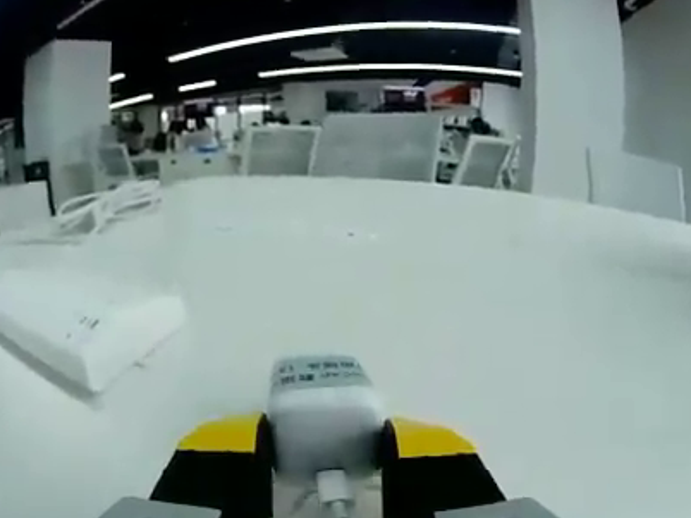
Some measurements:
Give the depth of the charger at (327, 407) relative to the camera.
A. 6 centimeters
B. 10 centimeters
B.
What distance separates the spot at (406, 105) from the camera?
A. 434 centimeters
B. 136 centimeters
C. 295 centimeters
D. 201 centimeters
A.
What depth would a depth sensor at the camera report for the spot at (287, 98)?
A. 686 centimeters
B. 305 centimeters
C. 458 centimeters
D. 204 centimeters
C.
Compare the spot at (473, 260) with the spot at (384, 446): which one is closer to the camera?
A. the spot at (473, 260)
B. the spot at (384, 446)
B.
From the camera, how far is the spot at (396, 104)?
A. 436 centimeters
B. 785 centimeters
A.
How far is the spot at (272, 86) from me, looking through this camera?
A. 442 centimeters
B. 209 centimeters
A.
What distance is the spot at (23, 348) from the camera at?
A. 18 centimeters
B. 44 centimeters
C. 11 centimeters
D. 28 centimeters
A.
